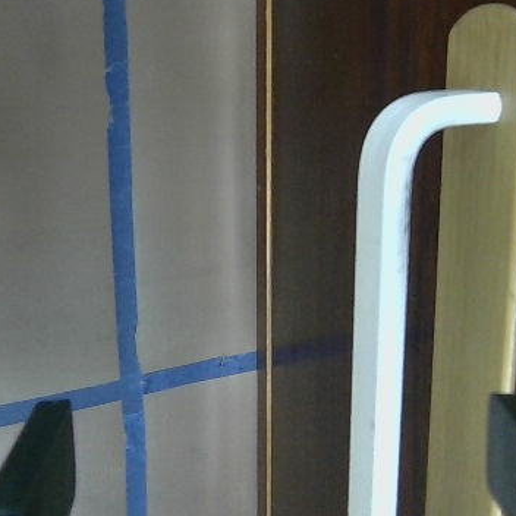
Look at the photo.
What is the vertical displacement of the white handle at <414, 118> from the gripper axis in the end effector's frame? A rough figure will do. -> 7 centimetres up
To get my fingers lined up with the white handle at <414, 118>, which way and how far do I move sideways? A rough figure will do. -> 3 centimetres to the right
